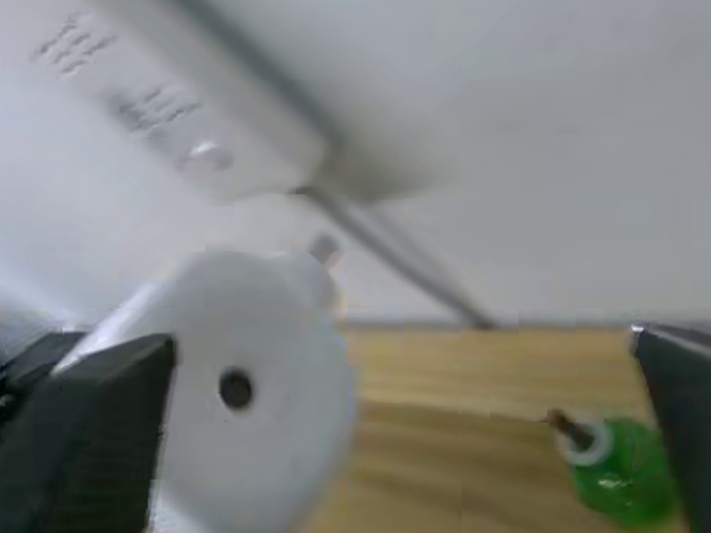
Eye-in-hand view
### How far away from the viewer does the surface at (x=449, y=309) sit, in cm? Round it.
around 48 cm

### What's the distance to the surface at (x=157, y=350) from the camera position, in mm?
around 99 mm

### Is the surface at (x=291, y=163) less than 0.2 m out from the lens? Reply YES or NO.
NO

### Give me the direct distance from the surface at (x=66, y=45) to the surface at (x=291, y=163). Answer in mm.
around 107 mm

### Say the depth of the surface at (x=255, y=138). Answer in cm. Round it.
around 31 cm

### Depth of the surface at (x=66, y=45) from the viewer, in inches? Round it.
around 11 in

